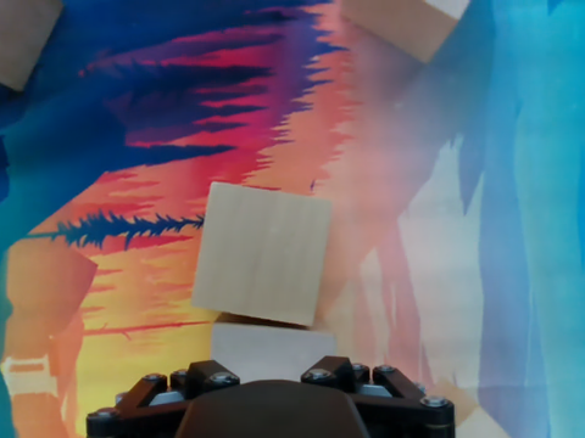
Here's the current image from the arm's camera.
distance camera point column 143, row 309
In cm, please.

31.4

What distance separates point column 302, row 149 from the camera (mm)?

322

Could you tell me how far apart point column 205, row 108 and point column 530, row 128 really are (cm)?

18.9

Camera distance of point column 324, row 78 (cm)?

32.3

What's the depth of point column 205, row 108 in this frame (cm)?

32.1

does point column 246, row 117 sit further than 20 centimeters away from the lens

yes

